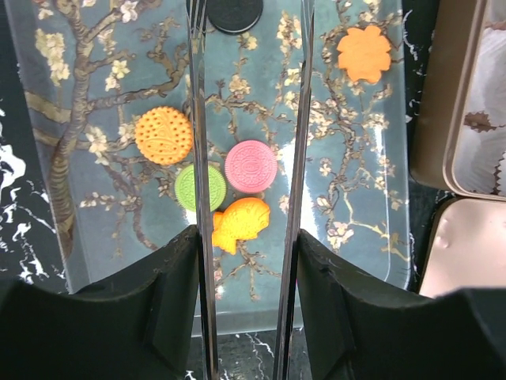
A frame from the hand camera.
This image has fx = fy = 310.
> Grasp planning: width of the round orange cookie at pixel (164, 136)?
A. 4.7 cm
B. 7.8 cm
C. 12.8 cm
A. 4.7 cm
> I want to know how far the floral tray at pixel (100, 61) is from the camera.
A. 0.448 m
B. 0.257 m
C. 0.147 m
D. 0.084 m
B. 0.257 m
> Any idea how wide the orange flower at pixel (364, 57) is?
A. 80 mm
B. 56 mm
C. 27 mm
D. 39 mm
D. 39 mm
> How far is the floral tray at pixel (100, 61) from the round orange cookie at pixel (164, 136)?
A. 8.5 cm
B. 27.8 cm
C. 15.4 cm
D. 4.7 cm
A. 8.5 cm
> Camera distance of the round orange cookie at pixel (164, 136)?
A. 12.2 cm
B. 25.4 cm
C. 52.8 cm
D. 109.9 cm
B. 25.4 cm
